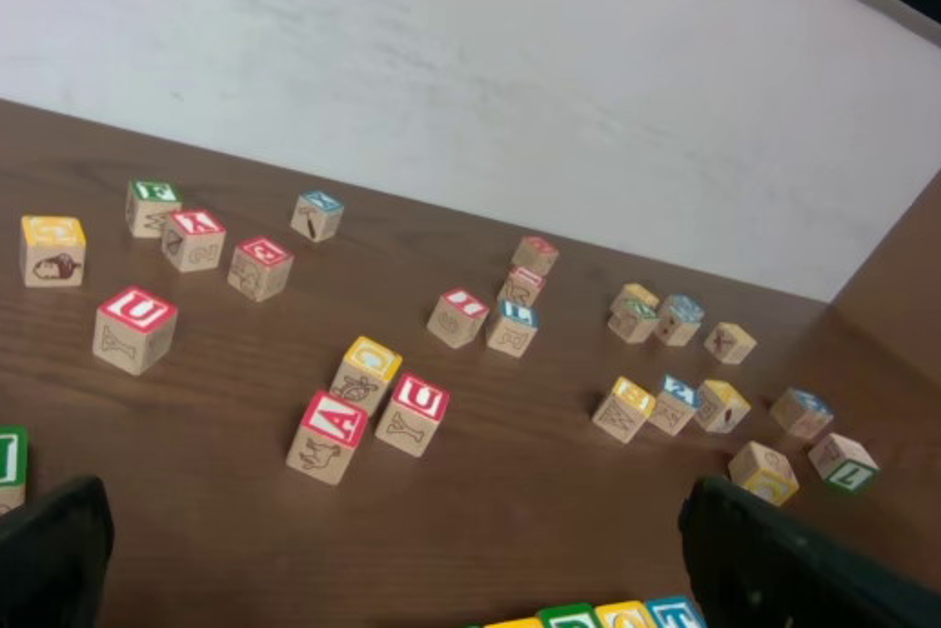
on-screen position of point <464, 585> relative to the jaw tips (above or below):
below
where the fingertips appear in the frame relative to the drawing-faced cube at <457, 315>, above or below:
below
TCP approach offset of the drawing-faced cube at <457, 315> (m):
0.317
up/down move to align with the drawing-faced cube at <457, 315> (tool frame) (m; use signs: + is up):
-0.130
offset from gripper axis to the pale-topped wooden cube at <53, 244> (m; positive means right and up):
(-0.192, -0.046)
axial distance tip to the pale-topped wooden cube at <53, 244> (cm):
24.2
